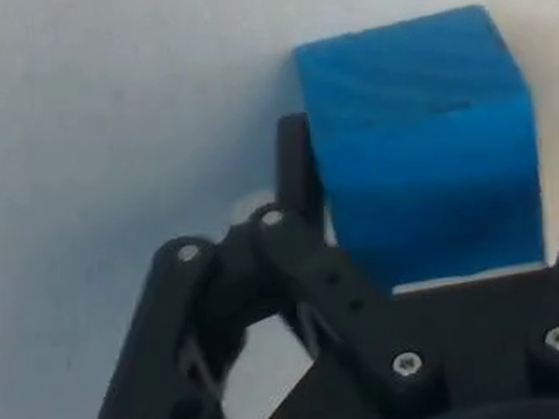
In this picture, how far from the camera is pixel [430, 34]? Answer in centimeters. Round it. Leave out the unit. 25
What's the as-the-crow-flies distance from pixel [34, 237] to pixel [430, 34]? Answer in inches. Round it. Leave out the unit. 5
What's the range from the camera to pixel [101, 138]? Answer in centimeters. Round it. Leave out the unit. 28
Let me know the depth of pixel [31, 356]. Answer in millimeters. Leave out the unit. 318
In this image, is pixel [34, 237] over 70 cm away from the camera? No.
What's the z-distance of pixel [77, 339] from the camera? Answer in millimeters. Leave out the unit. 316
